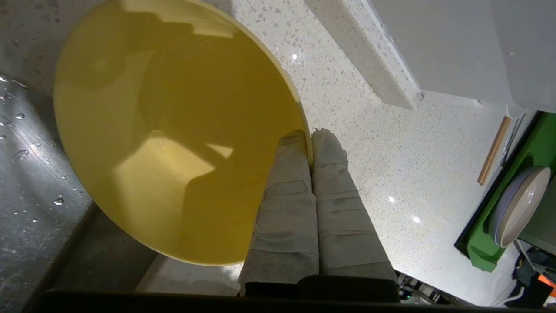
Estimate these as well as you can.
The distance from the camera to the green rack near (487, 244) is 62.2 cm.
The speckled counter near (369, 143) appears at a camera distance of 32.5 cm.
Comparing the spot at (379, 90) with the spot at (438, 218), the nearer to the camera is the spot at (379, 90).
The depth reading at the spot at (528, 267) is 92.2 cm.
